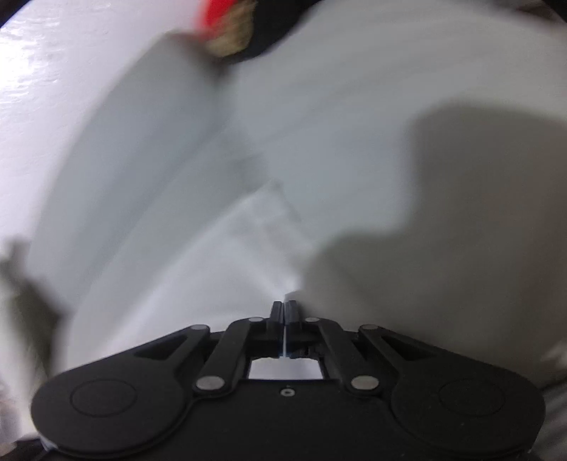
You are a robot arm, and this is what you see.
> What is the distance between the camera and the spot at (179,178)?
Looks like 42.5 cm.
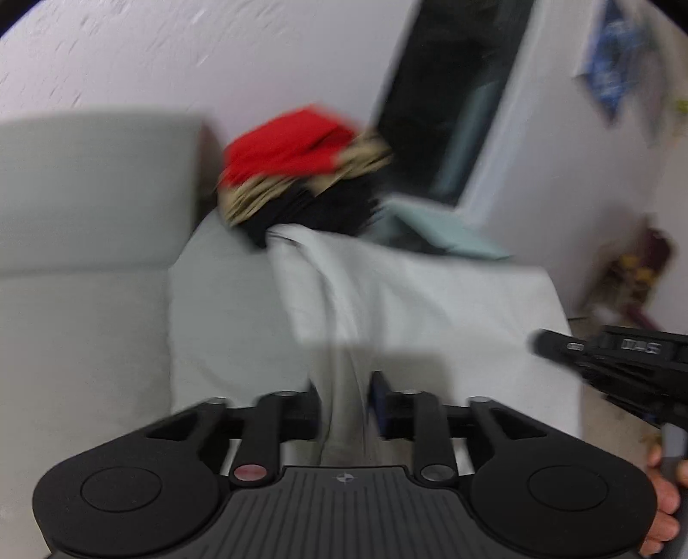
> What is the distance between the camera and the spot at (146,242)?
Looks like 39.0 cm.
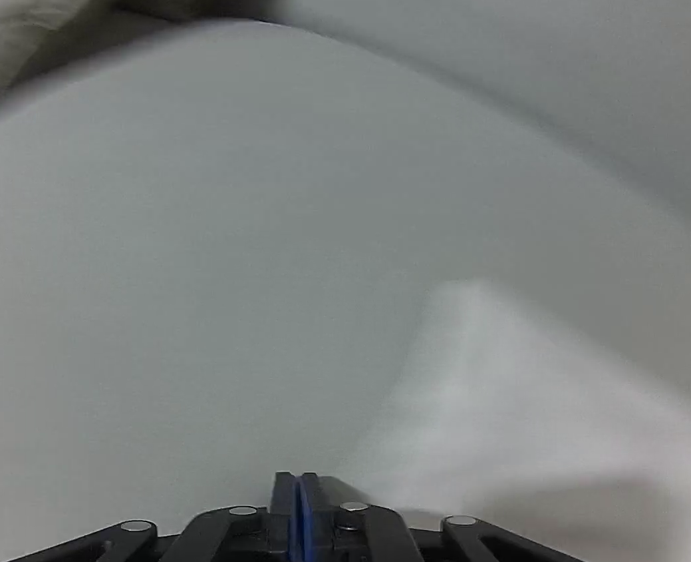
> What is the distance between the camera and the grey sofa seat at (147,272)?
Looks like 19.3 cm.
